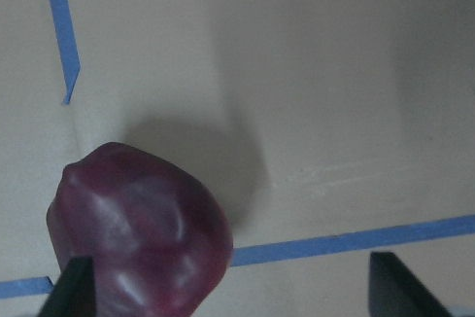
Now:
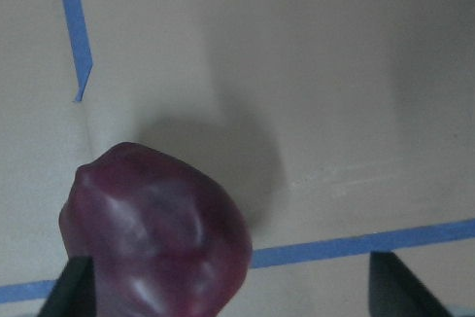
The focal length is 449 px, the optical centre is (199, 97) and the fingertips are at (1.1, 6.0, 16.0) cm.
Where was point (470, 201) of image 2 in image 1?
[447, 201]
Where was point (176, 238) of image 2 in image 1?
[158, 233]
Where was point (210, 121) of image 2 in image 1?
[197, 122]
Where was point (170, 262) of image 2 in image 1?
[152, 255]
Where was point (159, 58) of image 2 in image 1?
[147, 62]
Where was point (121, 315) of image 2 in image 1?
[105, 307]
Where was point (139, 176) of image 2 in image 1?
[124, 174]
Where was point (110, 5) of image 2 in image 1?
[98, 10]
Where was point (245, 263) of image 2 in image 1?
[225, 257]
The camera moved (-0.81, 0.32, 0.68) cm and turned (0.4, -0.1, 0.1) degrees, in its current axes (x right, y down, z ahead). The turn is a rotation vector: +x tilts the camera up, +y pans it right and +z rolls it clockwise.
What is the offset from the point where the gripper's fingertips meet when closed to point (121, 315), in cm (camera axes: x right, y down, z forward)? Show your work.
Same point in image 1: (105, 307)
Lens distortion: small
With the camera's turn undone = (105, 307) rotated by (-0.4, 0.1, -0.1) degrees = (106, 311)
Shift in x = 106 - 121 = -15 px
Pixels from centre = 106 - 199 = -93 px
Depth = (focal length * move right - pixels from centre * move ahead) / shift = (449 * (-0.81) - (-93) * 0.68) / (-15) = (-363.69 - (-63.24)) / (-15) = -300.45 / (-15) = 20.0 cm
Right of the camera = (x - centre x) * depth / focal length = (121 - 199) * 20.0 / 449 = -3.5 cm
Down from the camera = (y - centre y) * depth / focal length = (315 - 97) * 20.0 / 449 = 9.7 cm
From the fingertips = (right, down, depth) - fingertips = (-3.5, 9.7, 20.0) - (1.1, 6.0, 16.0) = (-4.6, 3.7, 4.0) cm
If I closed now, would that point be between the fingertips? no
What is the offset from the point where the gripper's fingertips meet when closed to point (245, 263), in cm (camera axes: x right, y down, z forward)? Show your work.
Same point in image 1: (225, 257)
Lens distortion: small
With the camera's turn undone = (225, 257) rotated by (-0.4, 0.1, -0.1) degrees = (226, 261)
Shift in x = 226 - 245 = -19 px
Pixels from centre = 226 - 199 = 27 px
Depth = (focal length * move right - pixels from centre * move ahead) / shift = (449 * (-0.81) - 27 * 0.68) / (-19) = (-363.69 - 18.36) / (-19) = -382.05 / (-19) = 20.1 cm
Right of the camera = (x - centre x) * depth / focal length = (245 - 199) * 20.1 / 449 = 2.1 cm
Down from the camera = (y - centre y) * depth / focal length = (263 - 97) * 20.1 / 449 = 7.4 cm
From the fingertips = (right, down, depth) - fingertips = (2.1, 7.4, 20.1) - (1.1, 6.0, 16.0) = (1.0, 1.4, 4.1) cm
If I closed now, would that point be between the fingertips? no
